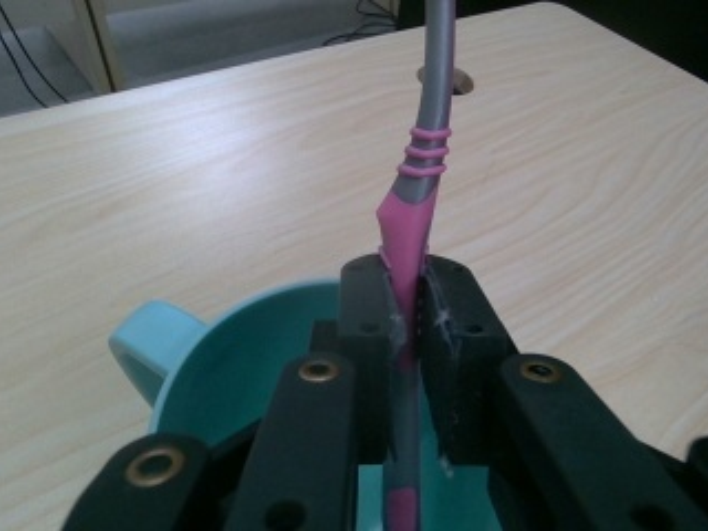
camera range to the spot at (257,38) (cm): 176.2
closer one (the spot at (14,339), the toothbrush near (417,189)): toothbrush near (417,189)
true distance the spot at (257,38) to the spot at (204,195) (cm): 169.6
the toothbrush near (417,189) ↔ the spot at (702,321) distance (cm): 25.8
